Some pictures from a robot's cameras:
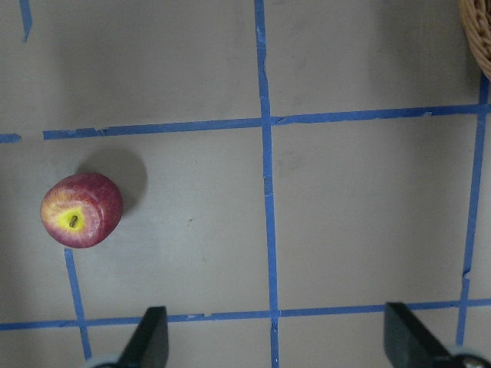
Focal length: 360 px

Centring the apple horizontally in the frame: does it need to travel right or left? Right
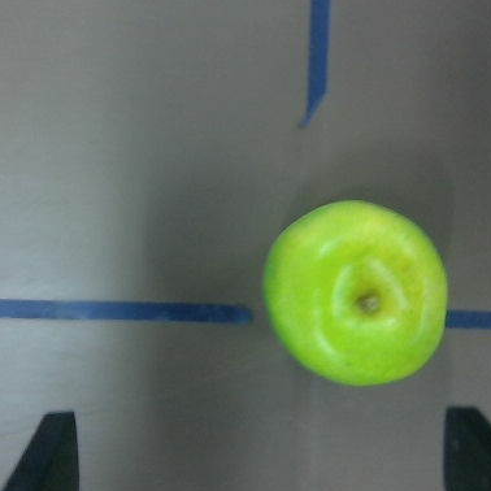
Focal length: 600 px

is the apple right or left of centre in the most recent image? Right
